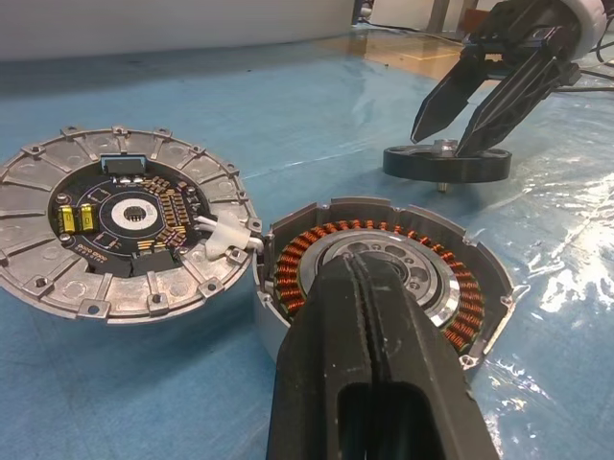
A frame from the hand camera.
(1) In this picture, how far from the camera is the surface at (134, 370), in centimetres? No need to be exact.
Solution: 14 cm
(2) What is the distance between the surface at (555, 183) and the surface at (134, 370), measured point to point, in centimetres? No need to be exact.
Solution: 31 cm
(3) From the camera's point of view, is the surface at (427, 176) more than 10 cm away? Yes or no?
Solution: yes
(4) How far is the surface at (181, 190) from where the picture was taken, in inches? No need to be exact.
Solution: 6 in
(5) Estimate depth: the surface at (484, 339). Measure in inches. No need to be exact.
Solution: 5 in
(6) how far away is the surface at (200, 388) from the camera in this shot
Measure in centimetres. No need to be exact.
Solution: 13 cm
